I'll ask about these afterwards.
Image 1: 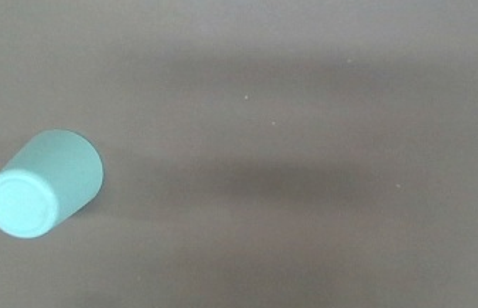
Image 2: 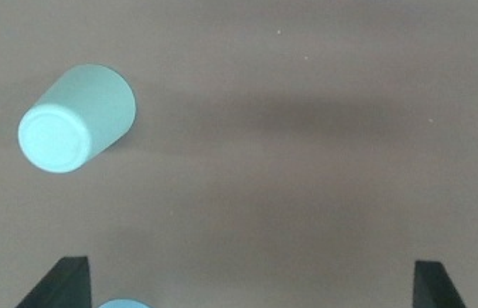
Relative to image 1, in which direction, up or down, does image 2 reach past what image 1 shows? down
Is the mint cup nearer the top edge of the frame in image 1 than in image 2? no
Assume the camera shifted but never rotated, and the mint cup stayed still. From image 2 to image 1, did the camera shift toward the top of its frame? yes
